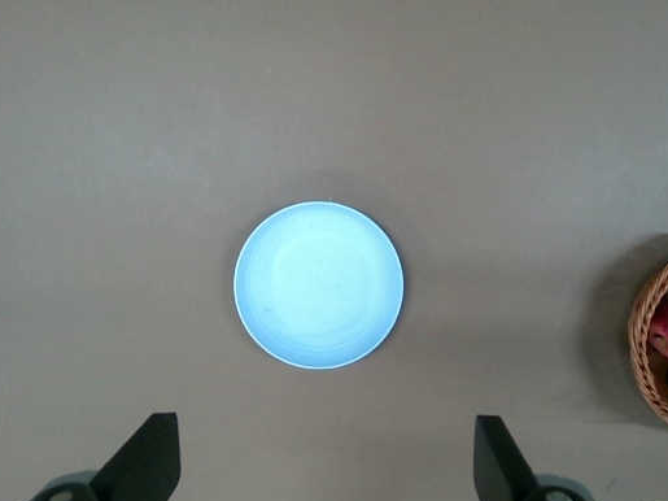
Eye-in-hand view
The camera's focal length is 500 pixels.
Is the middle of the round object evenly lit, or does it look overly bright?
It looks overly bright, with the centre nearly washed out to white.
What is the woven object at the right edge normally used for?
It is a basket, normally used for holding or carrying things.
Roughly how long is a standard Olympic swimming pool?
50 metres
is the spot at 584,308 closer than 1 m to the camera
Yes
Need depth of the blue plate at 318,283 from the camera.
0.607 m
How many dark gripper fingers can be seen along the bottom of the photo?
Two dark gripper fingers can be seen.
